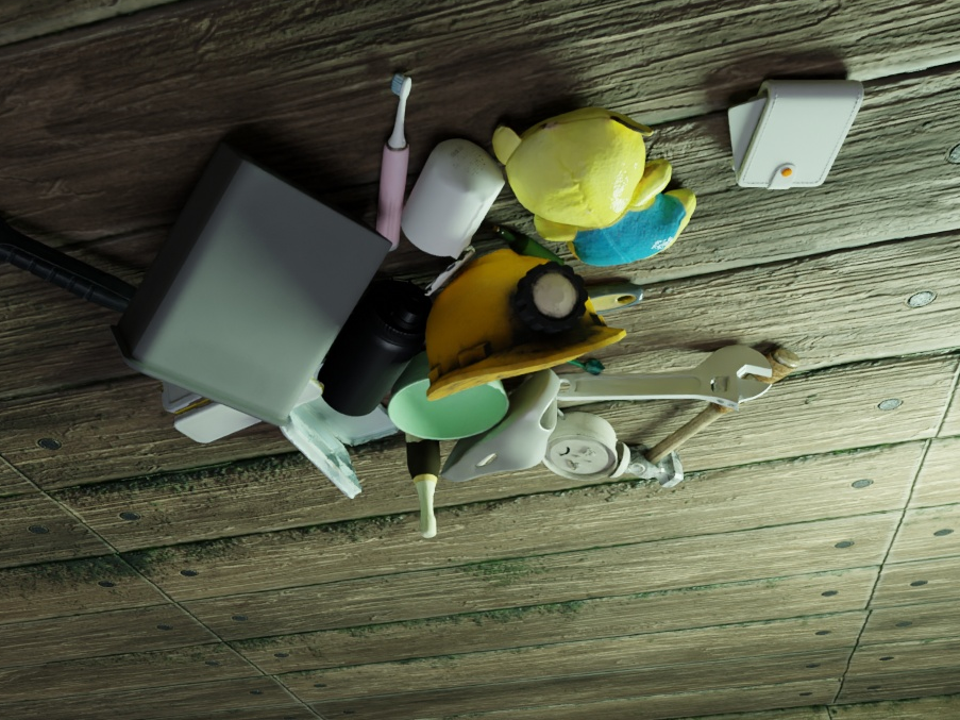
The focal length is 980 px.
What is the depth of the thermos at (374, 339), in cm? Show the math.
Edges: (418, 285), (336, 412)
Actual size parallel to the image plane ≈ 17.6 cm
Size in pixels = sqrt((418 - 336)^2 + (412 - 285)^2) = 151 px
Distance = focal length * actual size / size in pixels = 980 * 17.6 / 151 = 114.2 cm
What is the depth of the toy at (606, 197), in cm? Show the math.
Edges: (512, 192), (692, 192)
Actual size parallel to the image plane ≈ 17.5 cm
Size in pixels = 692 - 512 = 180 px
Distance = focal length * actual size / size in pixels = 980 * 17.5 / 180 = 95.3 cm
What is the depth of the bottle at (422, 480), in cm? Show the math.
Edges: (422, 439), (429, 538)
Actual size parallel to the image plane ≈ 13.3 cm
Size in pixels = sqrt((429 - 422)^2 + (538 - 439)^2) = 99 px
Distance = focal length * actual size / size in pixels = 980 * 13.3 / 99 = 131.7 cm
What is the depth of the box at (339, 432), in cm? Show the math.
Edges: (280, 428), (360, 482)
Actual size parallel to the image plane ≈ 12.9 cm
Size in pixels = sqrt((360 - 280)^2 + (482 - 428)^2) = 97 px
Distance = focal length * actual size / size in pixels = 980 * 12.9 / 97 = 130.3 cm
